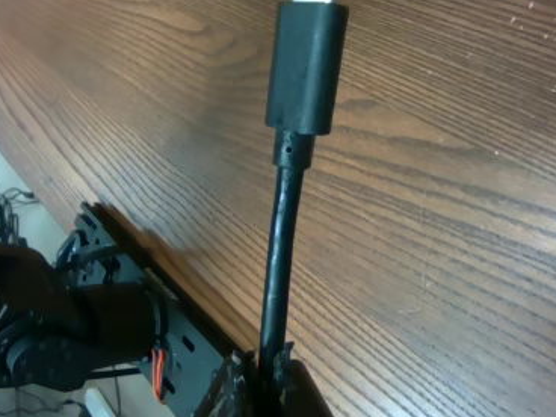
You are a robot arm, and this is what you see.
[request] Estimate how far from the lens the spot at pixel (x=257, y=212) is. Answer in cm.
[reply] 37.0 cm.
[request] need distance the spot at pixel (x=292, y=86) to the spot at pixel (x=185, y=233)
Answer in cm.
[reply] 34.6 cm.
[request] camera to the spot at pixel (x=29, y=330) distance pls
Answer in cm.
[reply] 28.2 cm.
[request] Estimate the real-world distance between the spot at pixel (x=386, y=331) and the spot at pixel (x=62, y=307). Answer in cm.
[reply] 19.8 cm.
